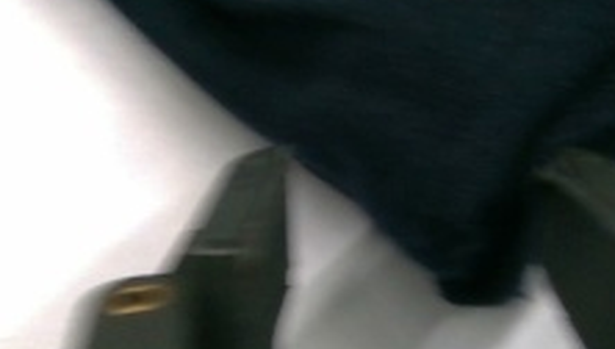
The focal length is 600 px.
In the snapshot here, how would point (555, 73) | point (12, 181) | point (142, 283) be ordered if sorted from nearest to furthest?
point (142, 283)
point (555, 73)
point (12, 181)

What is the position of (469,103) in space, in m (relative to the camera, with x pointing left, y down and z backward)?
(-0.027, -0.012, -0.097)

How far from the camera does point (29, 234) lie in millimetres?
141

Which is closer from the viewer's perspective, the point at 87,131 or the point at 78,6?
the point at 87,131

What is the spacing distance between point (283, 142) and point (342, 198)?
0.86 inches

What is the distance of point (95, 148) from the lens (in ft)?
0.502

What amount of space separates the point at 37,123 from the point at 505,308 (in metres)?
0.122

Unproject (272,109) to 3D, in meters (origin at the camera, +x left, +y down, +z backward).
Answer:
(0.007, -0.013, -0.123)

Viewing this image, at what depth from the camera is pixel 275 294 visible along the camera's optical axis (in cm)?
8.6

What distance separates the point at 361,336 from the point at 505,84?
0.199 feet

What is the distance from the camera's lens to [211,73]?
0.136 m

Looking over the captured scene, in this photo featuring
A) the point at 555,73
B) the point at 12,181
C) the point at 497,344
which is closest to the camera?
the point at 555,73

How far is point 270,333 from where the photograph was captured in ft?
0.277

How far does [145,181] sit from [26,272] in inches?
1.26

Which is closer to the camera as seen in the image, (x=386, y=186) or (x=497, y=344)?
(x=386, y=186)

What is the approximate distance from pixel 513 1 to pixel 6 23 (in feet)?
0.462

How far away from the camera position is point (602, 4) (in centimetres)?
11.1

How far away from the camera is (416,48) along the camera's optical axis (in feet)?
0.347

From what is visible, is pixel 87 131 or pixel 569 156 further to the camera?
pixel 87 131

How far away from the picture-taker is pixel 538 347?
124 mm

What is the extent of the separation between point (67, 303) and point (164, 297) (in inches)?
2.92

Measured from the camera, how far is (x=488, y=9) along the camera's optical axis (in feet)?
0.367

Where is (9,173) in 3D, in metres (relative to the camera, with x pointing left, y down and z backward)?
(0.071, 0.000, -0.150)
